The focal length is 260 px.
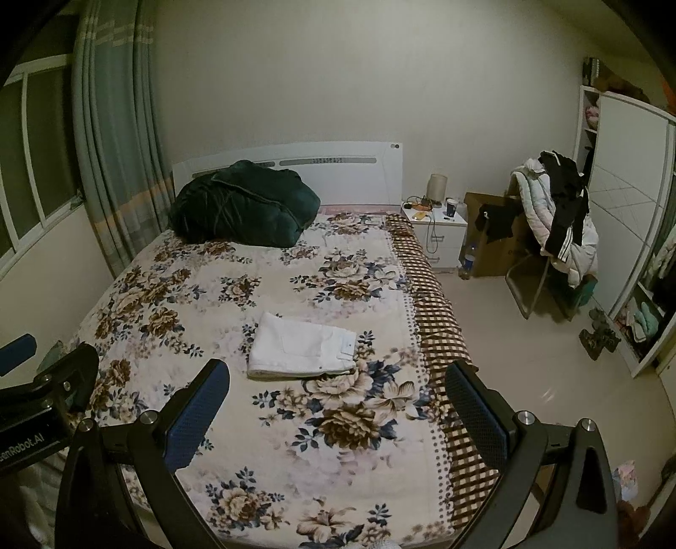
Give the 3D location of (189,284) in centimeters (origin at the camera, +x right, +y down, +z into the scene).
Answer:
(-68.7, -0.7, 107.5)

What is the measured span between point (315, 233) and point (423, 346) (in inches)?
36.09

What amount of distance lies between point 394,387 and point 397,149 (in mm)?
1621

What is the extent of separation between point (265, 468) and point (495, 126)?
8.085 feet

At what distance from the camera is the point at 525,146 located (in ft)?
5.158

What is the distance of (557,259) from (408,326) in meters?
1.201

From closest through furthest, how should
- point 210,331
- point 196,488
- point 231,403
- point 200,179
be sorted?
point 196,488, point 231,403, point 210,331, point 200,179

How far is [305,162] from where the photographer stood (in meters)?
1.695

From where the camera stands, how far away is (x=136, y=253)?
1419 millimetres

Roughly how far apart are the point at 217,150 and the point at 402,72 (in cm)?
147.3

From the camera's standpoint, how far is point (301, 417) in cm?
63.0

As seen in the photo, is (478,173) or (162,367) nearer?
(162,367)

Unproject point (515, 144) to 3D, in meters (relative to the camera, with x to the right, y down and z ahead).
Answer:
(1.504, -1.197, 1.577)

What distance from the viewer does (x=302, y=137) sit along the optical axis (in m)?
1.624

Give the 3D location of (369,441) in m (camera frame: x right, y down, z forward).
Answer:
(0.082, 0.393, 0.571)

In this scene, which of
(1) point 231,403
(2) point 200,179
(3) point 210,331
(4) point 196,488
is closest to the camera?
(4) point 196,488

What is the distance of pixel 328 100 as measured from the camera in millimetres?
1468

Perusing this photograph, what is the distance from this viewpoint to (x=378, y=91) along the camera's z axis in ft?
4.684

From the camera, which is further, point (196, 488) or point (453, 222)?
point (453, 222)

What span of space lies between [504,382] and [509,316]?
0.606 meters

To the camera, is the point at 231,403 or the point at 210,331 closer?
the point at 231,403

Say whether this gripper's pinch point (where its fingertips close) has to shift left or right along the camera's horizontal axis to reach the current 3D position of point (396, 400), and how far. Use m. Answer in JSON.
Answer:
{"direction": "right", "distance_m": 0.159}

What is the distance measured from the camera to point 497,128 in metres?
1.519

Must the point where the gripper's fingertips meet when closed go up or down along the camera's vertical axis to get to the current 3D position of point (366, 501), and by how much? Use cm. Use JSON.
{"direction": "down", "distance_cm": 47.1}

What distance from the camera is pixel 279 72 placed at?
1314 mm

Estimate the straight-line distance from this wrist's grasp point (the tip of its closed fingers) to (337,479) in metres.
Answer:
0.568

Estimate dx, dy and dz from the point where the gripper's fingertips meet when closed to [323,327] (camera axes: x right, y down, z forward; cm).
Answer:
(-4.8, 9.9, 72.5)
